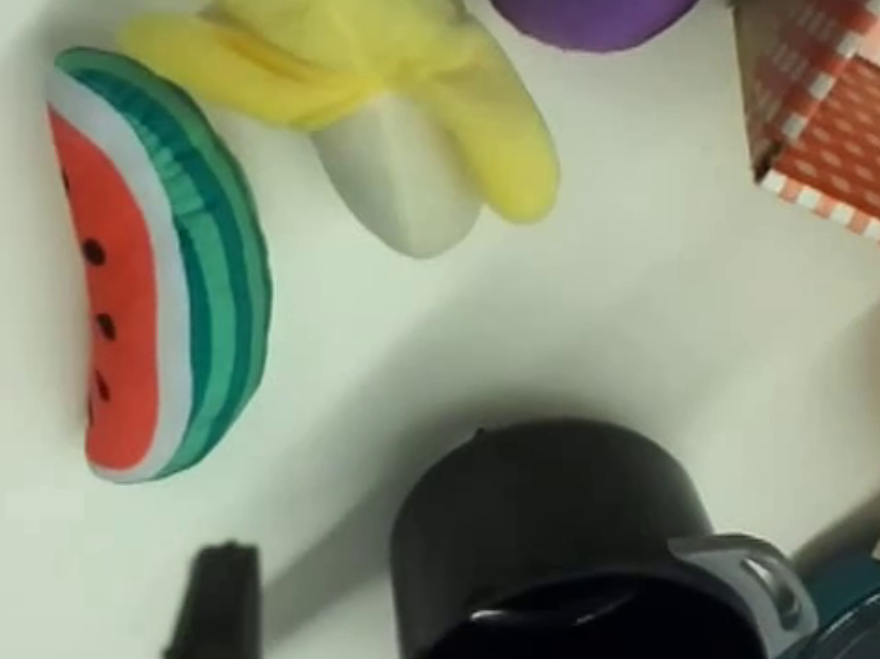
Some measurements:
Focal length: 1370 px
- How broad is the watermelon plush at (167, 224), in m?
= 0.051
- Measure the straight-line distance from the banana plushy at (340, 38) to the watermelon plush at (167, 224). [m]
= 0.071
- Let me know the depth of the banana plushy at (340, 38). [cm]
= 33.9
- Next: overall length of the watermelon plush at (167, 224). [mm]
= 119
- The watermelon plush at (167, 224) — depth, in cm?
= 37.2
